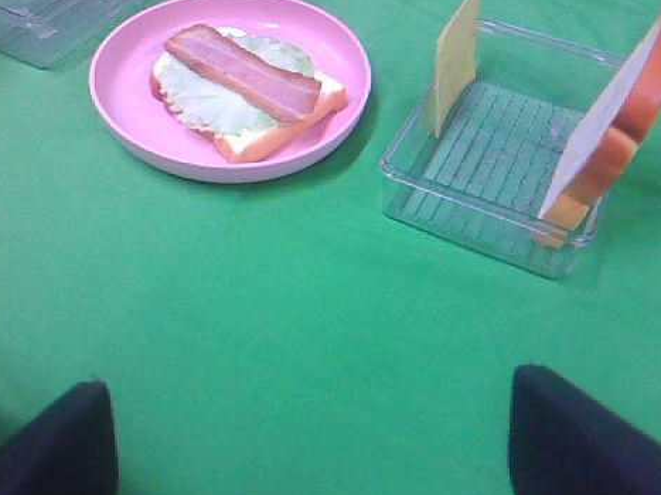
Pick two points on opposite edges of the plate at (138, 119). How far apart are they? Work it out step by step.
Physical size ≈ 20.2 cm
Edges: (89, 86), (370, 86)
Size in pixels = 370 − 89 = 281 px
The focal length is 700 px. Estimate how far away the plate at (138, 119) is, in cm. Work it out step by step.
Depth = focal length × physical size ÷ size in pixels = 700 × 20.2 ÷ 281 = 50.3 cm
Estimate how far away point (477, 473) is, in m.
0.358
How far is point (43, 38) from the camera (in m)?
0.585
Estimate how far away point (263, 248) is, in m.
0.449
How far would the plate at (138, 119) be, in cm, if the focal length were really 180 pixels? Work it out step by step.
Depth = focal length × physical size ÷ size in pixels = 180 × 20.2 ÷ 281 = 12.9 cm
